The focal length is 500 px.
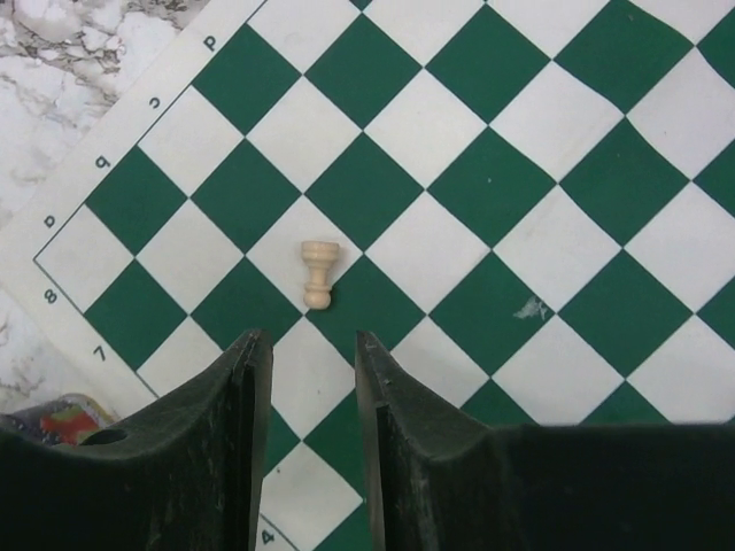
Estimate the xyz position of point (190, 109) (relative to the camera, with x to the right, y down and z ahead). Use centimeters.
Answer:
(-8.1, -7.5, 22.0)

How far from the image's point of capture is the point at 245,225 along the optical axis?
0.709ft

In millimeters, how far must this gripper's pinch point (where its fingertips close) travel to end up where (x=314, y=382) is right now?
69

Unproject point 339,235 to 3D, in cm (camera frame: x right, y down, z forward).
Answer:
(-1.3, -1.7, 21.3)

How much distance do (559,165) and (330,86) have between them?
102 millimetres

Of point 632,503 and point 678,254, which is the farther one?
point 678,254

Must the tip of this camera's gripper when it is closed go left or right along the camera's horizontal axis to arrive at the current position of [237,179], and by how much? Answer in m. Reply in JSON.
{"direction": "left", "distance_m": 0.041}

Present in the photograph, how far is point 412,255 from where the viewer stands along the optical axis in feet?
0.69

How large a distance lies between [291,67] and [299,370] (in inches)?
5.23

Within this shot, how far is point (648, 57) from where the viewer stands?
208 millimetres

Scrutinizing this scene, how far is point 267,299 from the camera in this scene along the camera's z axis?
21.4 centimetres

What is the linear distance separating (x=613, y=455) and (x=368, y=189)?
186 millimetres

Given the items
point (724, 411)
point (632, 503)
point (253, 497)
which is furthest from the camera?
point (724, 411)

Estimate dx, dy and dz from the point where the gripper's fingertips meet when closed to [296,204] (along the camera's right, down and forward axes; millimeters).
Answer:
(-14, -50, 67)

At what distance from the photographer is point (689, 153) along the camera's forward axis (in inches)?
8.11

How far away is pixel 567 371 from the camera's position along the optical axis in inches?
8.11

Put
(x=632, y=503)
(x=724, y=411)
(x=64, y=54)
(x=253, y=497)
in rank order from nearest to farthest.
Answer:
(x=632, y=503) → (x=253, y=497) → (x=724, y=411) → (x=64, y=54)

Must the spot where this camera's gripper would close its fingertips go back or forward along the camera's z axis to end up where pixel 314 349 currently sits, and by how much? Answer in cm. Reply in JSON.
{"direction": "forward", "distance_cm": 6.4}

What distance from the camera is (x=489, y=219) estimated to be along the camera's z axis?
0.688ft

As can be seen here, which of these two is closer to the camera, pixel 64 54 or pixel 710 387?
pixel 710 387

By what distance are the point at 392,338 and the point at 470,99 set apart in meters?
0.10

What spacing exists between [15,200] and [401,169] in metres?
0.18

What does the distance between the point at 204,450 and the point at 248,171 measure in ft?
0.55

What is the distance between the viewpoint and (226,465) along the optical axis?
0.08 m

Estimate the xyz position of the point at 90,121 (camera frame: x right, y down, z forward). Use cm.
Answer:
(-13.1, -7.3, 22.4)

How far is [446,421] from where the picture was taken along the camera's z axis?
81mm

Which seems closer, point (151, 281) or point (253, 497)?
point (253, 497)
